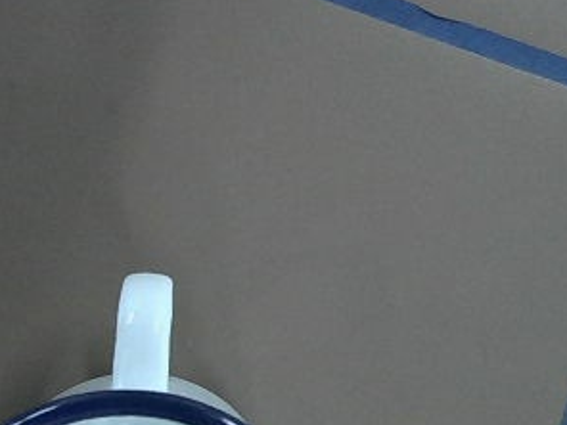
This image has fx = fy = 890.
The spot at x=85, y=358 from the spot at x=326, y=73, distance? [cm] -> 13.4
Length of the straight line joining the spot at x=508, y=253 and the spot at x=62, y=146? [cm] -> 16.7
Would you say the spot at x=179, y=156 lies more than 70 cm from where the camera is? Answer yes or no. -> no
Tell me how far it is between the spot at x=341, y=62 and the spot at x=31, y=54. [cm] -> 10.9
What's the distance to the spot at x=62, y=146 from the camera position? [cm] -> 31.4
